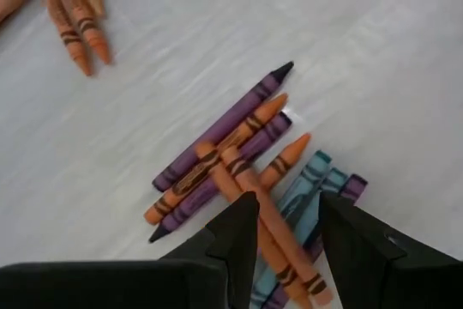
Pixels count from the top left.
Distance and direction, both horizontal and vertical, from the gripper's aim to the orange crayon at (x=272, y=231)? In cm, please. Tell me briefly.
The move is 0.6cm to the left and 2.0cm down.

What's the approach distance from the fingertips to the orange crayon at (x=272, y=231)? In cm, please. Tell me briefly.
That'd be 1.1cm.

